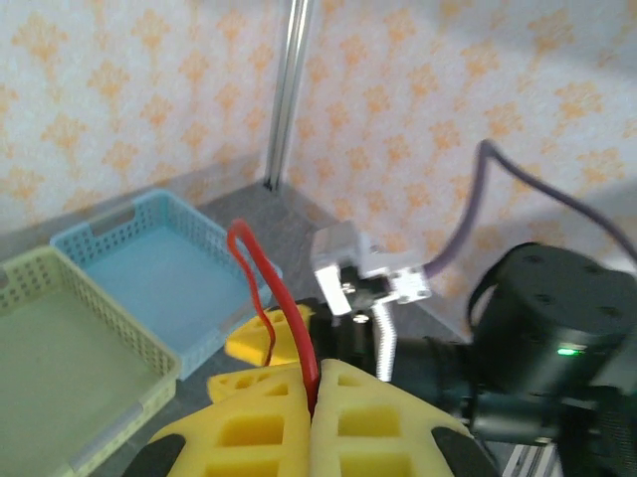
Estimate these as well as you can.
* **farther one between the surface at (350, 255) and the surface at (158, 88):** surface at (158, 88)
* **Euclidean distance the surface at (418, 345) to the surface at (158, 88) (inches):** 22.7
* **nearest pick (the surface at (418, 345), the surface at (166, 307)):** surface at (418, 345)
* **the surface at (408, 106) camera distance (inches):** 26.0
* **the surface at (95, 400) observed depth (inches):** 19.6
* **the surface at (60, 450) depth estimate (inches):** 17.8
